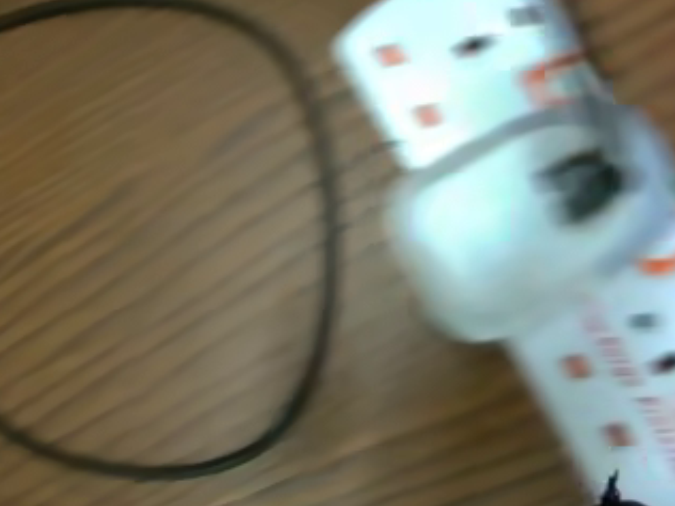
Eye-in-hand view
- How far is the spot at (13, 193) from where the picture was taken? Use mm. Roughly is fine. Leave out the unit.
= 254
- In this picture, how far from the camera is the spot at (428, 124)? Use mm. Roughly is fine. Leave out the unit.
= 215
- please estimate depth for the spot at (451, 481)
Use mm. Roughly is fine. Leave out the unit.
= 231
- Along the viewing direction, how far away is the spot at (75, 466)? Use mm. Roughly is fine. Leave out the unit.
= 244
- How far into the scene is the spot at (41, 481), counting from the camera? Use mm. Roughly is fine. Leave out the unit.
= 245
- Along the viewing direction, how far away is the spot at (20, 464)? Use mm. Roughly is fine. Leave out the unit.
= 246
